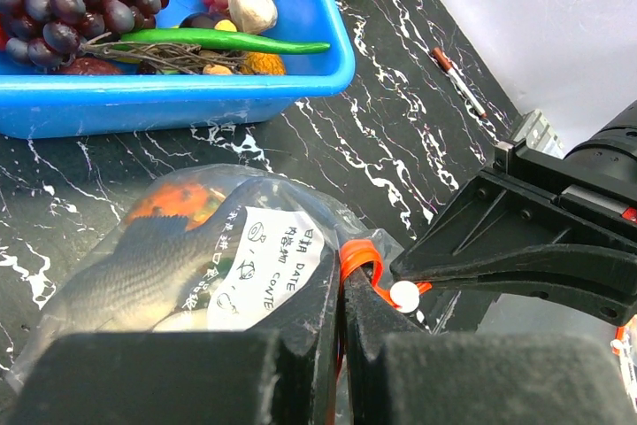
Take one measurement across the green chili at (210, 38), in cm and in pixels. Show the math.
Real span ≈ 16.8 cm
Endpoints: (129, 33), (329, 47)
Span in pixels = √((329 - 129)² + (47 - 33)²) = 200 px
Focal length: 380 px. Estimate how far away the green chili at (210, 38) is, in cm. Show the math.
Depth = focal length · real span / span in pixels = 380 · 16.8 / 200 = 31.9 cm
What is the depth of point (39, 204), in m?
0.302
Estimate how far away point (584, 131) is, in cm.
72.8
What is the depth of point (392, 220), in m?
0.493
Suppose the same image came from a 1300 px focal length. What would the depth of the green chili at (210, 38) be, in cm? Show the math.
Depth = focal length · real span / span in pixels = 1300 · 16.8 / 200 = 109.2 cm
